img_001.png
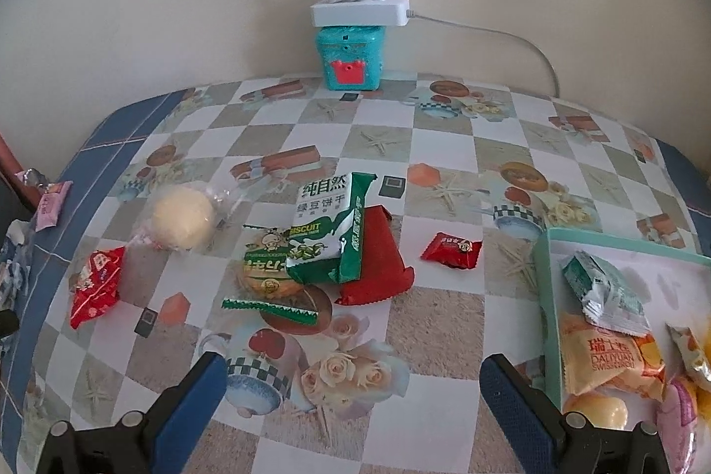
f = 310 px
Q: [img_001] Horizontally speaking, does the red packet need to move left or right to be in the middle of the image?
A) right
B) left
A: A
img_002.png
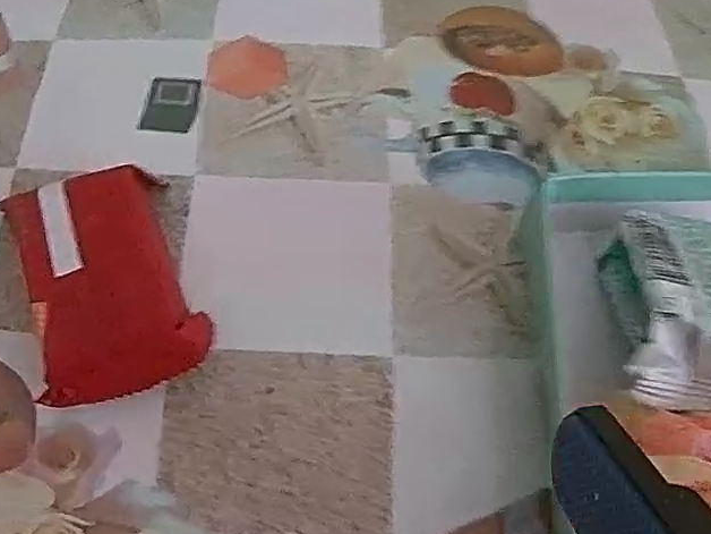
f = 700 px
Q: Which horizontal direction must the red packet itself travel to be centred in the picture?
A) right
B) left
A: A
